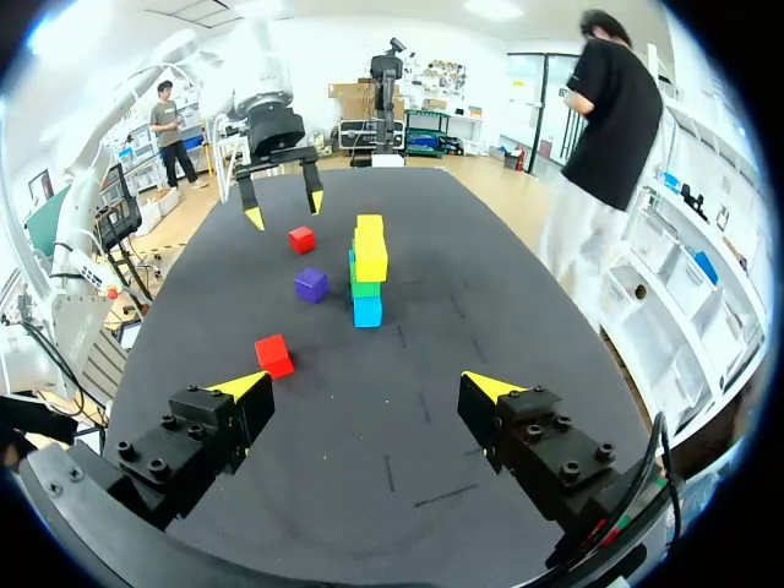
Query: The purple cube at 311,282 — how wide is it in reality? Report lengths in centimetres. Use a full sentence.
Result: A grasp on the purple cube at 311,282 requires a jaw opening of about 4.2 cm.
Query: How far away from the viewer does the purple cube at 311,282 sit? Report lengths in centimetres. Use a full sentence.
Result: The purple cube at 311,282 has a depth from the camera of 31.1 cm.
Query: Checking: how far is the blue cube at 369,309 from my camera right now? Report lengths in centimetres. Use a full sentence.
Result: Relative to the camera, the blue cube at 369,309 sits at a depth of 28.6 cm.
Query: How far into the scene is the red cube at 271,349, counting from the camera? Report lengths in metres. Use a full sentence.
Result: The red cube at 271,349 sits 0.235 m from the camera.
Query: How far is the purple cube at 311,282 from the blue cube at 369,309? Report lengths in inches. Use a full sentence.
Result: The Euclidean distance from the purple cube at 311,282 to the blue cube at 369,309 measures 3.2 in.
